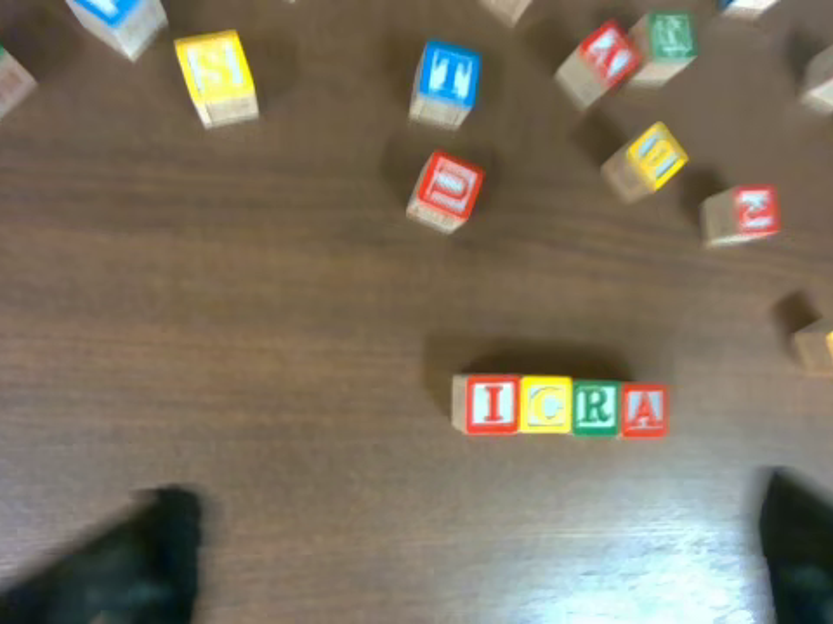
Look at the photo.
Along the tool's up/down axis, how far is the cube at (x=448, y=75) from the gripper's pointing line? Roughly is fine. Use a full sentence.
=> The vertical component of the cube at (x=448, y=75)'s offset from the gripper axis, in the wrist image, is 2 inches up.
In gripper-forward terms, how far away is the cube at (x=448, y=75) from the tips? Roughly is fine. Use a full sentence.
=> The approach-axis offset between the TCP and the cube at (x=448, y=75) is 10 inches.
